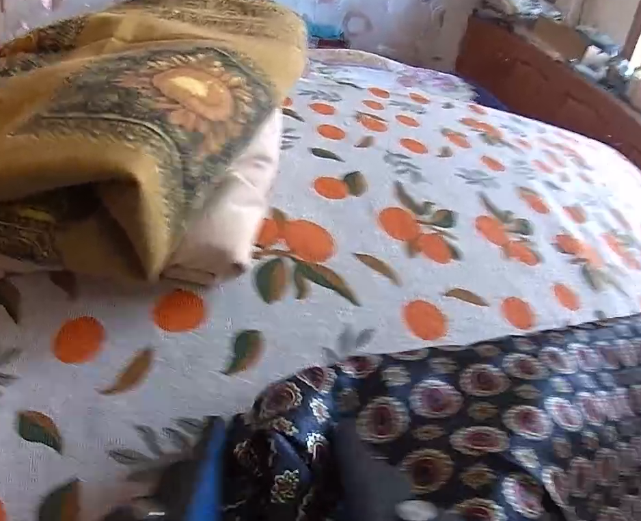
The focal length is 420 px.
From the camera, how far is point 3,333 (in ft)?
0.399

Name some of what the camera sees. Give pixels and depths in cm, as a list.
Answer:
- mustard-and-olive paisley blanket (85, 129): 10.5 cm

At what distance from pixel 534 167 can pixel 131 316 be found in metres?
0.319

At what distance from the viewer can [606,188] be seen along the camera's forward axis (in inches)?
13.75

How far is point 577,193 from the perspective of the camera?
309 mm

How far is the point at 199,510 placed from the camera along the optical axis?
0.230ft

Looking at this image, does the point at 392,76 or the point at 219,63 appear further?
the point at 392,76

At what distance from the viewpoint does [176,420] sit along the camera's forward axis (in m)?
0.115

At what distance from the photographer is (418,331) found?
15.9 centimetres

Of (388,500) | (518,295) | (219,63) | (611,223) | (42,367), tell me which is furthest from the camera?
(611,223)

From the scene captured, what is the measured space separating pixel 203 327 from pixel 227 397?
0.029 metres

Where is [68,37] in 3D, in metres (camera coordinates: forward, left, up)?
(0.181, 0.133, 0.132)

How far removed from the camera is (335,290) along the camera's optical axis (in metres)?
0.166

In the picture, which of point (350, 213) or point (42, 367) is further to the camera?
point (350, 213)

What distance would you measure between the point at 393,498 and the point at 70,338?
0.117m

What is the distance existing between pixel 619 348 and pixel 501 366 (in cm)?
8.9

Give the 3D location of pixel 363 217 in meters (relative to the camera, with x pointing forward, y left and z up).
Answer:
(0.204, -0.021, 0.021)

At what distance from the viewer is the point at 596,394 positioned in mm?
140
